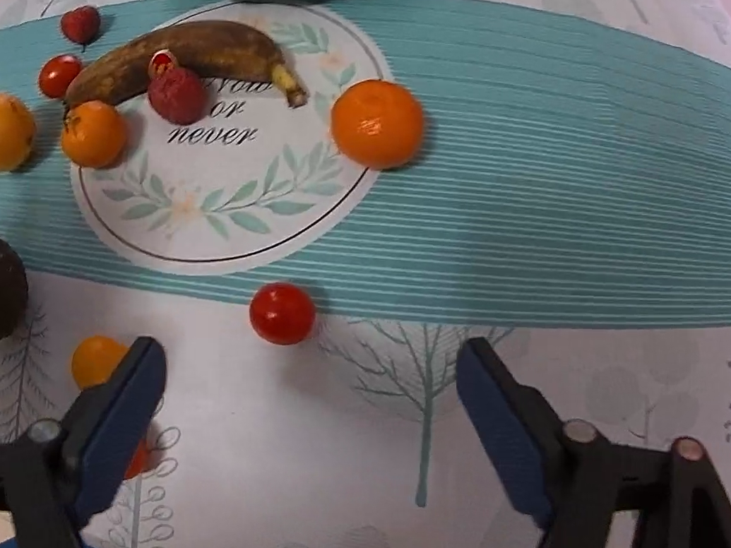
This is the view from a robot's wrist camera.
Which appears later when sweeping across the photo from left to right, the small orange fruit at pixel 94,359 or the red tomato at pixel 284,311?
Answer: the red tomato
After rotating the image 180 degrees, is the small orange fruit at pixel 94,359 on the right or left of the red tomato at pixel 284,311?
Answer: right
